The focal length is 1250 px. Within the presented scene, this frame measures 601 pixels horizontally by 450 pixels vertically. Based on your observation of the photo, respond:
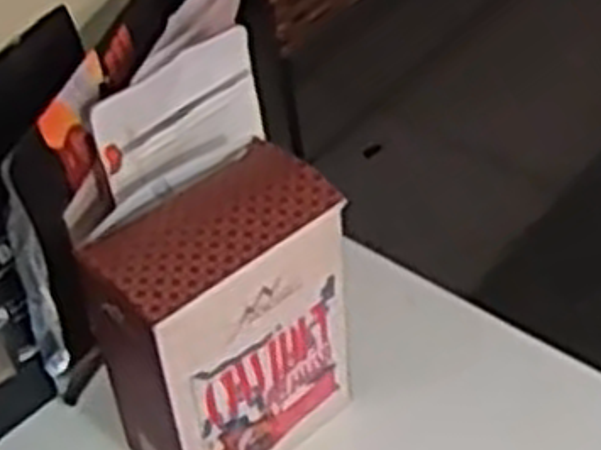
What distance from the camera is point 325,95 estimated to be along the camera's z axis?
2123 millimetres

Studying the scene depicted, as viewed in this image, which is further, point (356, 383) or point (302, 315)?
point (356, 383)

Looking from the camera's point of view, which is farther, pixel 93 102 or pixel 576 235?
pixel 576 235

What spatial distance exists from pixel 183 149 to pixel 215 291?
9.6 cm

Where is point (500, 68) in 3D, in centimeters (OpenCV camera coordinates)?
(34.9, -27.3, 218.7)

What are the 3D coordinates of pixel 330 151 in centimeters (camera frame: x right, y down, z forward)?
(5.1, -12.3, 208.4)

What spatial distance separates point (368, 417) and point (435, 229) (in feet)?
4.87

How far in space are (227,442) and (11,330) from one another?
0.415 feet

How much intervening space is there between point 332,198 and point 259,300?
2.19 inches

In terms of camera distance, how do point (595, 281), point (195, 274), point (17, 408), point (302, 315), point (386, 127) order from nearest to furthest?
point (195, 274)
point (302, 315)
point (17, 408)
point (595, 281)
point (386, 127)

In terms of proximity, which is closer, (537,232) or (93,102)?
(93,102)

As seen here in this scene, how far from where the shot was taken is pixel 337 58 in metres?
2.13

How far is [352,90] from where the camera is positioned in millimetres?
2163

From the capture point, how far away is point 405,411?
0.65 m

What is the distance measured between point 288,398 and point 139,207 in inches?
4.80

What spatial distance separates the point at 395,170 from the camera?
208.2cm

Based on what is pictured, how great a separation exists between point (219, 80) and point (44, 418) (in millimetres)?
209

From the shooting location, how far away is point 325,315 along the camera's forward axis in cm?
59.7

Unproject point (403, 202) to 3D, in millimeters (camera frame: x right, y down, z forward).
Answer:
(173, -38, 2084)

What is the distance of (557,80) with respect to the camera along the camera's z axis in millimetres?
2229

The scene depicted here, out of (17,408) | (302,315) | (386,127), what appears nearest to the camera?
(302,315)

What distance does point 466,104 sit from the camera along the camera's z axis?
216.3 centimetres

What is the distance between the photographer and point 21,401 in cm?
65.7
